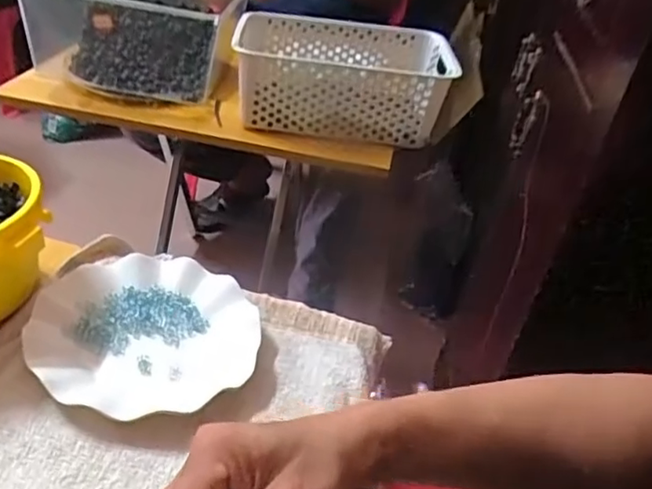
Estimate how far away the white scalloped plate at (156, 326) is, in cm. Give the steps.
Endpoints: (21, 336), (262, 336)
True span ~ 20.2 cm
Span in the image = 262 - 21 = 241 px
Focal length ~ 620 px
Depth = focal length * true span / span in the image = 620 * 20.2 / 241 = 52.0 cm
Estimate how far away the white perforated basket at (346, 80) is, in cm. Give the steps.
Endpoints: (231, 46), (462, 74)
True span ~ 35.5 cm
Span in the image = sqrt((462 - 231)**2 + (74 - 46)**2) = 233 px
Depth = focal length * true span / span in the image = 620 * 35.5 / 233 = 94.5 cm
